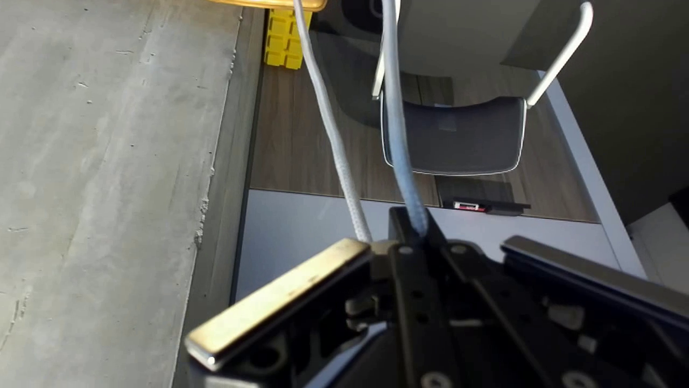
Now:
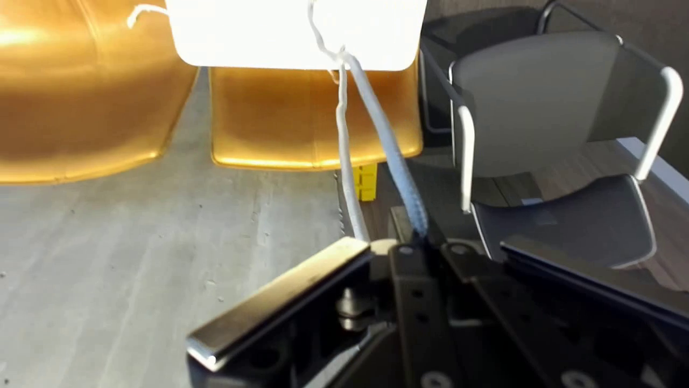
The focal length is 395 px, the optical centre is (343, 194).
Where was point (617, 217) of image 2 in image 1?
[501, 134]
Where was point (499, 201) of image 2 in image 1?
[414, 97]
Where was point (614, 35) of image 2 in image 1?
out of view
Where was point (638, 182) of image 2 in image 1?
[528, 107]
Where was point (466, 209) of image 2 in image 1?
[375, 95]
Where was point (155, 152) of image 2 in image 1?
out of view
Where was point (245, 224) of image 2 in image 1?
[131, 40]
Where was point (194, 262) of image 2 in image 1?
[67, 63]
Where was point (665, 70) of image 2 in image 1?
[585, 4]
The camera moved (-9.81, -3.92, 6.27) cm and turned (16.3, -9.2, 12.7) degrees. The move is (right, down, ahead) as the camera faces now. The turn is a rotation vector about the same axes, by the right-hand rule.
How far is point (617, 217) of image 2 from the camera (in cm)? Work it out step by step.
Same point in image 1: (501, 134)
Lens distortion: small
Corrected for the turn = (501, 134) rotated by (-16.3, 9.2, -12.7) degrees = (571, 203)
Disparity in x = 571 - 617 = -46 px
Pixels from centre = 571 - 343 = 228 px
Depth = (focal length * move right - pixels from centre * move ahead) / disparity = (395 * (-9.81) - 228 * 6.27) / (-46) = (-3874.95 - 1429.56) / (-46) = -5304.51 / (-46) = 115.3 cm
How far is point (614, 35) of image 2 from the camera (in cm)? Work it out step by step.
Same point in image 1: out of view, so can't triangulate
Depth ~ 110.4 cm
